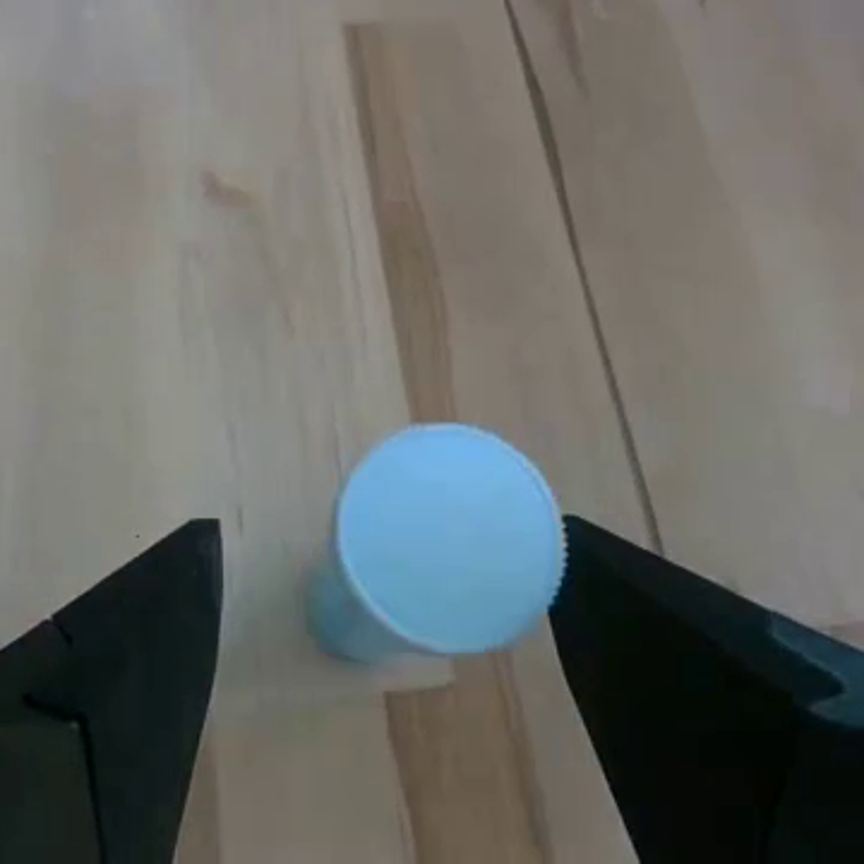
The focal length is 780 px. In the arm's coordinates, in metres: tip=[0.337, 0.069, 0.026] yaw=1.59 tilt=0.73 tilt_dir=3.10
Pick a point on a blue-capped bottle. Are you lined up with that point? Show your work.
Blue-capped bottle: pixel (440, 541)
Going straight down, the gripper lands at: (401, 561)
Error right in the image ≈ 0.000 m
Error up in the image ≈ -0.003 m
Image right, in the arm's axes = (cos(yaw), sin(yaw)) = (cos(1.59), sin(1.59)) = (-0.019, 1.000)
Image up, in the arm's axes = (-sin(yaw), cos(yaw)) = (-1.000, -0.019)
Move = error right × image right + error up × image up = 0.000 × (-0.019, 1.000) + (-0.003) × (-1.000, -0.019) = (0.003, 0.000) m
New position = tip + move = (0.337, 0.069) + (0.003, 0.000) = (0.340, 0.069) m
Length of the move = √(0.003² + 0.000²) = 0.003 m
Lined up (within 0.02 m)? 0.003 < 0.02, so yes
